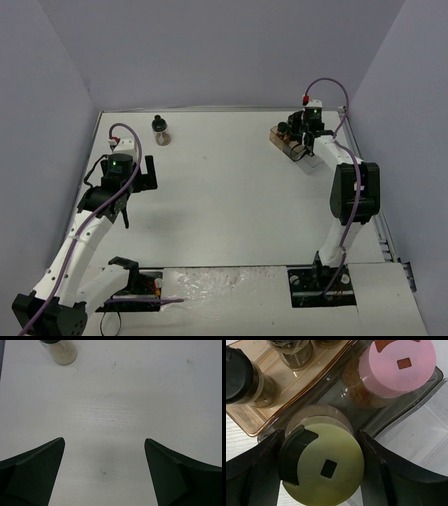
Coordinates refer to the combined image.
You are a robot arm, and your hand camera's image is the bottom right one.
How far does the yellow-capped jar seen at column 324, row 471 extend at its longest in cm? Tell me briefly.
6.6 centimeters.
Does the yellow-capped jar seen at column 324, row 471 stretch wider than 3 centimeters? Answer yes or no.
yes
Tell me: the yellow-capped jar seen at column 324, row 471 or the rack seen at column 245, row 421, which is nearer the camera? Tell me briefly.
Pretty sure it's the yellow-capped jar.
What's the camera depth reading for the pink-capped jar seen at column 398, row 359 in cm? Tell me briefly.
Approximately 14.1 centimeters.
